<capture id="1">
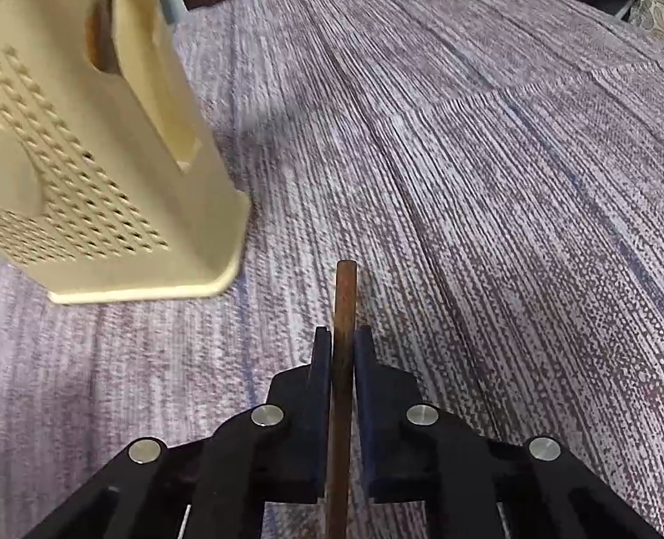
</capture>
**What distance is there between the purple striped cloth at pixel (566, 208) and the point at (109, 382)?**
about 22.7 cm

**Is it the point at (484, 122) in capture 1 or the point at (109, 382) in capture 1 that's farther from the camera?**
the point at (484, 122) in capture 1

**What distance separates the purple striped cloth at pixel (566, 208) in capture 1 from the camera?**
about 15.8 cm

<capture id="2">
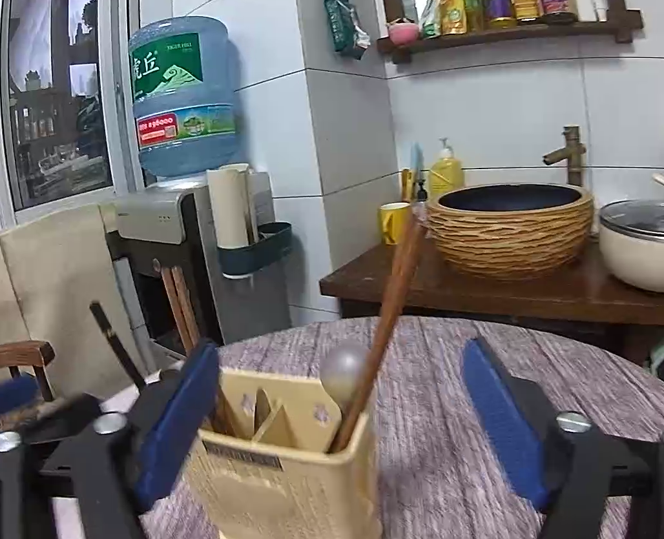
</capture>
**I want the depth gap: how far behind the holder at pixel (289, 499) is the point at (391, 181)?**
about 95.7 cm

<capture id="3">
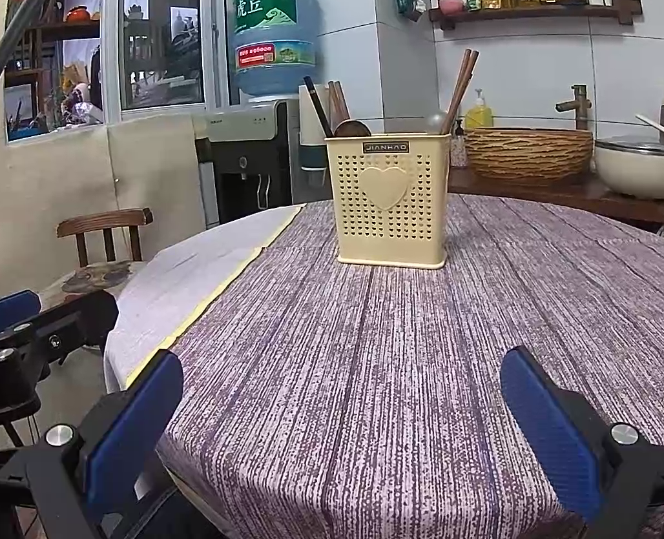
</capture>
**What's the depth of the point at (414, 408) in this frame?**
about 23.9 cm

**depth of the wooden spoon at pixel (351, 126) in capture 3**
about 46.3 cm

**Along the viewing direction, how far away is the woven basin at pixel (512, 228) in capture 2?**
about 66.2 cm

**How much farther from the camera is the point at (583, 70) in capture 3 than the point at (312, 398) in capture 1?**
90.5 cm

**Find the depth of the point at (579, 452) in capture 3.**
about 6.6 cm

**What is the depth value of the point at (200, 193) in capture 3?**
about 123.7 cm

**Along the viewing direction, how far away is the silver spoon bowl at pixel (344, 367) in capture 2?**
about 23.5 cm

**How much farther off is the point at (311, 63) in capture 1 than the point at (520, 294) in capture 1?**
about 13.0 cm

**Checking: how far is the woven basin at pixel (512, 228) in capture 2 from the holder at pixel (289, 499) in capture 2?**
about 60.6 cm

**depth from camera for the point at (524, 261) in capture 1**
about 15.0 cm

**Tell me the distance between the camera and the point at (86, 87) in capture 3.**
about 101.5 cm

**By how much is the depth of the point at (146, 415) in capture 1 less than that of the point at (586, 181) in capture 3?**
75.3 cm

